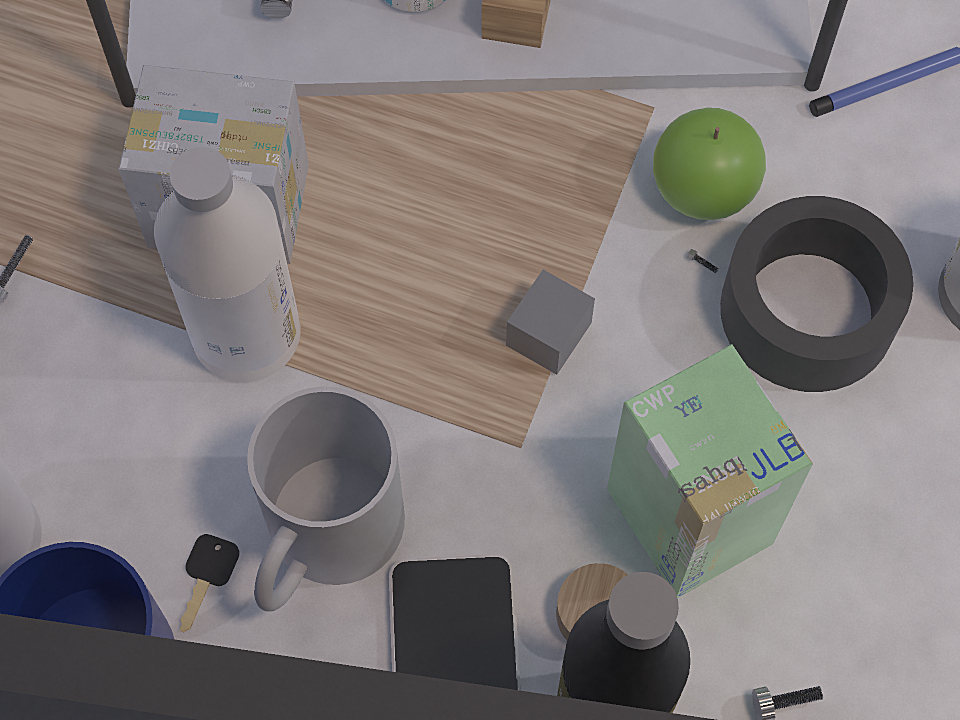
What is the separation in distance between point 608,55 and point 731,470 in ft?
1.129

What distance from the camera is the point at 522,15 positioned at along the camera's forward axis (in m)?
1.112

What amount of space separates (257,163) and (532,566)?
27.5cm

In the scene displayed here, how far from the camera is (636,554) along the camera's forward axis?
40.45 inches

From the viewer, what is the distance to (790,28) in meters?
1.147

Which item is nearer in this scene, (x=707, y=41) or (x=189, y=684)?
(x=189, y=684)

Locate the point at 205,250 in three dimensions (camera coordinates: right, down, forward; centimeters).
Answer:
(-14.1, -5.6, 93.0)

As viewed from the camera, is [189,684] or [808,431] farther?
[808,431]

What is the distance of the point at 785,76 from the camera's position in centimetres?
113.8

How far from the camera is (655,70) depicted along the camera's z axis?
1.134m

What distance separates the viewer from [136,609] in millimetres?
1011

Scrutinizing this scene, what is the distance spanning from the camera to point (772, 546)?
102.9 cm

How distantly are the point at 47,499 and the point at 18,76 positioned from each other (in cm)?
28.6

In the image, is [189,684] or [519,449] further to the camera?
[519,449]

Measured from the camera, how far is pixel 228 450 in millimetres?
1052

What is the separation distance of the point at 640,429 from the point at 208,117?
311 mm

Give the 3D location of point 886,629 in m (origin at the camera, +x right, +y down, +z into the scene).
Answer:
(0.227, 0.150, 1.010)
